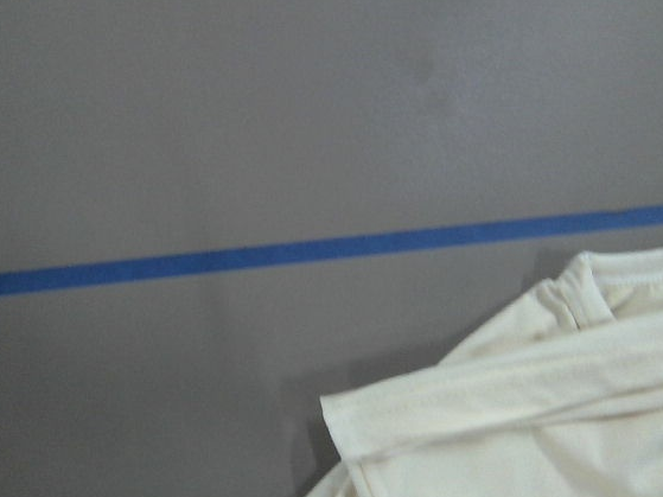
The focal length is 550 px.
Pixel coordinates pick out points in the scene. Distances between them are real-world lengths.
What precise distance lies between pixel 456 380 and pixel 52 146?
0.203m

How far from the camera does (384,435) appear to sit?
21.9 cm

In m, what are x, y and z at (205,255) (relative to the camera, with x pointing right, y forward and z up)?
(-0.055, 0.240, -0.003)

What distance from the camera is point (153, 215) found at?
9.52 inches

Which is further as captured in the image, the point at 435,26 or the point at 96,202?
the point at 435,26

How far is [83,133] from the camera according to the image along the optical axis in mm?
247

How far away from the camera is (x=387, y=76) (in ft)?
0.892

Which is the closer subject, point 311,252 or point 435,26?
point 311,252

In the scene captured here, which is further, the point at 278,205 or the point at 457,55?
the point at 457,55

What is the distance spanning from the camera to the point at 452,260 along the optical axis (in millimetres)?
255

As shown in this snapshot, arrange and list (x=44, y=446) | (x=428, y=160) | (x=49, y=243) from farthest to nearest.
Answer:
(x=428, y=160) → (x=49, y=243) → (x=44, y=446)

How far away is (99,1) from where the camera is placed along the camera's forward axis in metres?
0.263

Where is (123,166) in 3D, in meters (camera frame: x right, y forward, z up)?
(-0.093, 0.245, 0.037)

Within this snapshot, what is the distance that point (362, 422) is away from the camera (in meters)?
0.220

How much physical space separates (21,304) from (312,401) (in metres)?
0.128

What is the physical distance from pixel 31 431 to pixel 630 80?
1.065 feet

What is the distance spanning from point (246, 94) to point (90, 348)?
134 mm

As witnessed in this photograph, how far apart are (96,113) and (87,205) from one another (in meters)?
0.044

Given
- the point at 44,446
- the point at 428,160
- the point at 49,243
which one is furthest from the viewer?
the point at 428,160

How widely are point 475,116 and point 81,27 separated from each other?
0.192m

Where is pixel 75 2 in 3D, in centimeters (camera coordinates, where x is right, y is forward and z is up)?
(-12.2, 26.1, 11.7)

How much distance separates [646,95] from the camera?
289 mm

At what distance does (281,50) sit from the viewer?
10.58 inches
